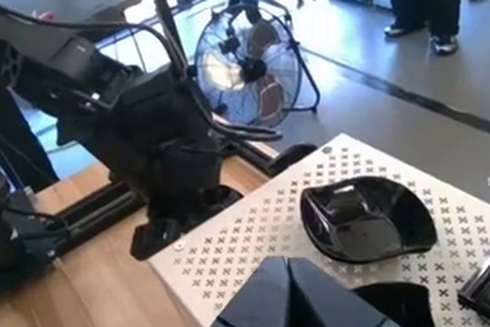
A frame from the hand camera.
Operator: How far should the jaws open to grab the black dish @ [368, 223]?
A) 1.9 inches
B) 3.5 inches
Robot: B)
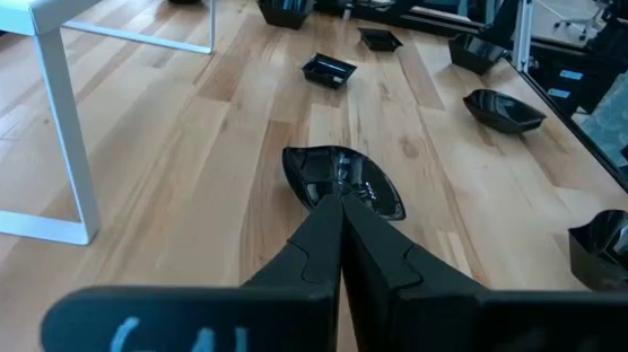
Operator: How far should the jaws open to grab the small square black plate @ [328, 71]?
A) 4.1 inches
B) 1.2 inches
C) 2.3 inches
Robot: C)
